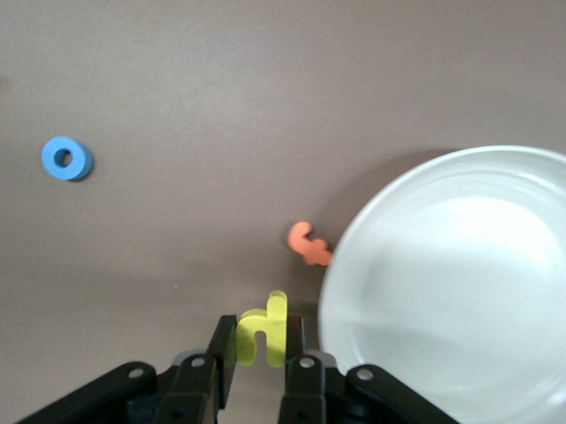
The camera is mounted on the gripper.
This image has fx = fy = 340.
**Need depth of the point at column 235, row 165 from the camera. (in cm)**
The point at column 235, row 165 sits about 20.9 cm away.

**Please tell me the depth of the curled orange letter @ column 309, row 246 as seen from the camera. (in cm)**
The depth is 20.7 cm.

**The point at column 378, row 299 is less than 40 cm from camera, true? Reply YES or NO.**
YES

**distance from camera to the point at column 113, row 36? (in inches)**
Maybe 7.8 in.

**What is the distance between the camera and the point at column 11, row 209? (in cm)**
20.9 cm, roughly.

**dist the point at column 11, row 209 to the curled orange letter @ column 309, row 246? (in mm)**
They're about 185 mm apart.

